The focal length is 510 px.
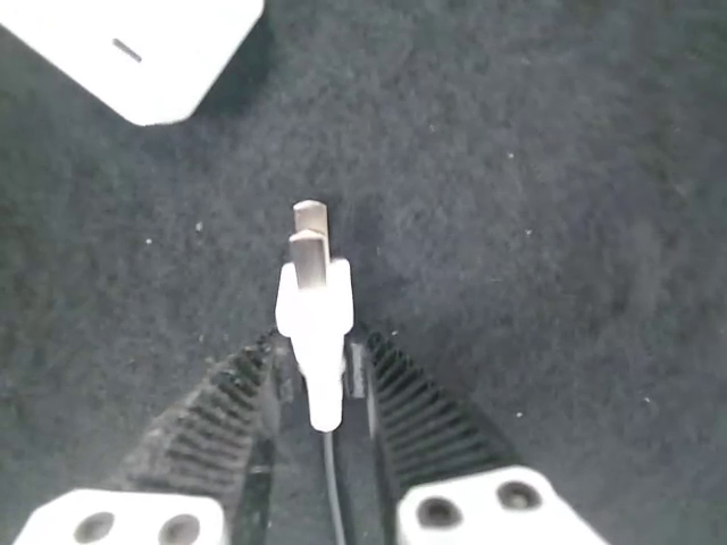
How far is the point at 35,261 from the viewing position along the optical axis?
111 mm

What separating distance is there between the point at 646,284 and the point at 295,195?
7.9 centimetres

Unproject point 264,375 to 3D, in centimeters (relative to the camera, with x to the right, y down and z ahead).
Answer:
(-1.8, 2.2, 10.1)

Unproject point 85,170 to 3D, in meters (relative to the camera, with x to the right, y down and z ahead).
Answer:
(-0.055, -0.019, 0.105)

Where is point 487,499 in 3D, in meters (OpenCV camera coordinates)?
(0.019, 0.034, 0.075)

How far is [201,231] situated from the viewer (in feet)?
0.358

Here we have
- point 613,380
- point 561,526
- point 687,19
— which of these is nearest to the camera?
point 561,526

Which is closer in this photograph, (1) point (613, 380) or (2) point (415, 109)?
(2) point (415, 109)

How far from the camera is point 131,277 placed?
4.42 inches

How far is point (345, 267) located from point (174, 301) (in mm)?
39

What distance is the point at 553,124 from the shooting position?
0.337ft

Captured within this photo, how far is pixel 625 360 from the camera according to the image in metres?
0.121

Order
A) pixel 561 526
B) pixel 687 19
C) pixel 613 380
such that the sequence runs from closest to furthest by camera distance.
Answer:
pixel 561 526 → pixel 687 19 → pixel 613 380

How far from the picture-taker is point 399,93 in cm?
10.0

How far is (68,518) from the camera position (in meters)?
0.069

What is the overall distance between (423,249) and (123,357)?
0.238 ft

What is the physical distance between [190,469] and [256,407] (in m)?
0.016

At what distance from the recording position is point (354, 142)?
0.339ft

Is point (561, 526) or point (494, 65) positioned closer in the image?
point (561, 526)

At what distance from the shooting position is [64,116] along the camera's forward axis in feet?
0.331

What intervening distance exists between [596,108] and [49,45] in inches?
3.83

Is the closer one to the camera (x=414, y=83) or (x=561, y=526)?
(x=561, y=526)

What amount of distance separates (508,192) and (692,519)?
106 mm
